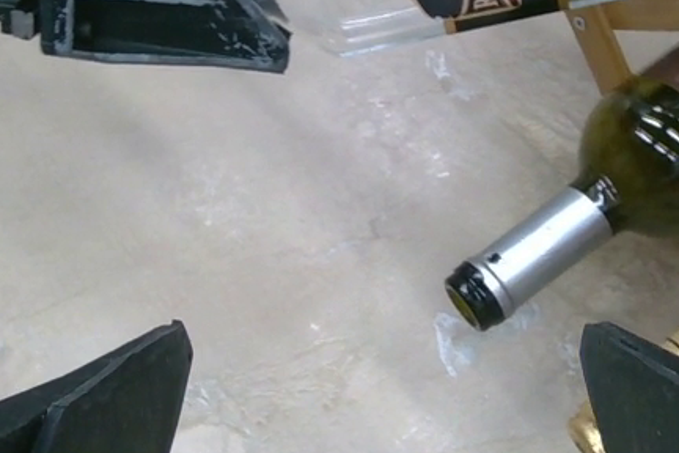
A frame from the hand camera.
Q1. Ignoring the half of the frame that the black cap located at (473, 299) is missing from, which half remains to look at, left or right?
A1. right

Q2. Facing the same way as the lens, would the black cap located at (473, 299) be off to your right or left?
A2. right

